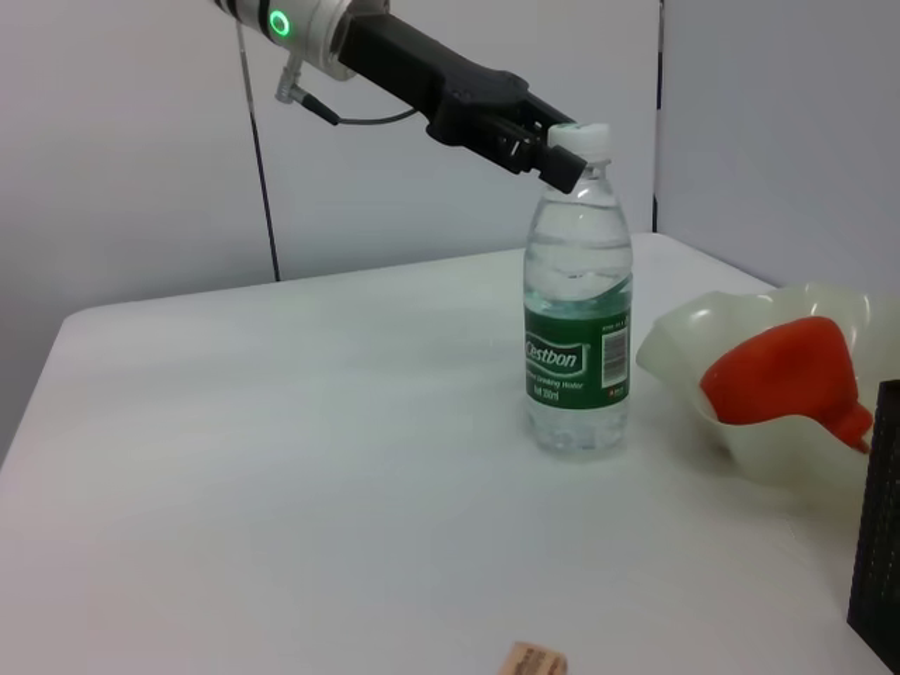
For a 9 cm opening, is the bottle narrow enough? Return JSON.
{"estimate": true}

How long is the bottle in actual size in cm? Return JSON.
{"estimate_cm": 18.7}

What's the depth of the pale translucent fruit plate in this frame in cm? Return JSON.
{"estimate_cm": 41.8}

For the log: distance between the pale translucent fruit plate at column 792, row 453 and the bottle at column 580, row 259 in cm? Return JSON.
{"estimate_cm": 14.3}

